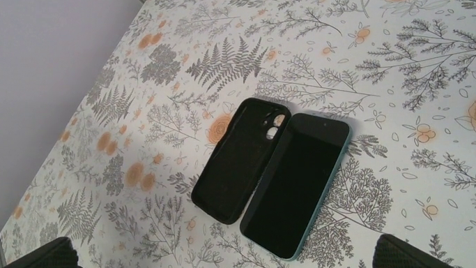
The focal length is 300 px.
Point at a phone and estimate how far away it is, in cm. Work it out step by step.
Location: (303, 165)
Edge pixels: (265, 248), (324, 118)
Apparent size = √((324 - 265)² + (248 - 118)²) = 143 px
Actual size ≈ 14.5 cm
Distance from the camera = focal length × actual size / apparent size = 300 × 14.5 / 143 = 30.4 cm
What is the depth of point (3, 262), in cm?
63.3
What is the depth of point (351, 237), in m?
0.259
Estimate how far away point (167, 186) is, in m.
0.424
